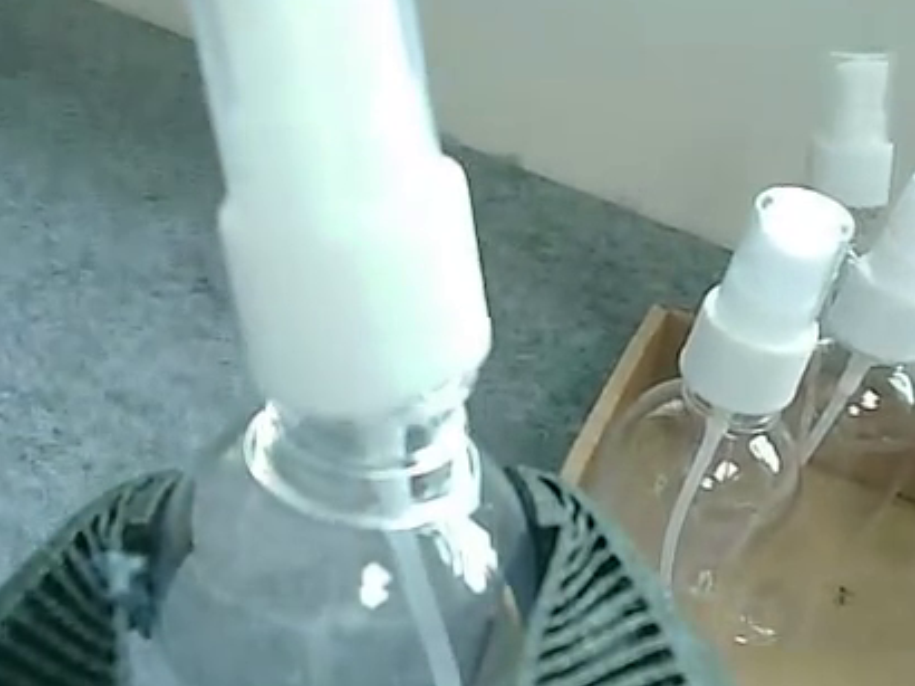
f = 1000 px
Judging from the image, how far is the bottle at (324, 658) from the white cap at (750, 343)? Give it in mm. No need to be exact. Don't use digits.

One hundred twenty-three millimetres

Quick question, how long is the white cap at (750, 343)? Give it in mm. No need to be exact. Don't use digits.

Forty-six millimetres

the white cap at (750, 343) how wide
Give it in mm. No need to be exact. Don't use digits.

Eighteen millimetres

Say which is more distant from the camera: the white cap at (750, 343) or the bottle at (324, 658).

The white cap

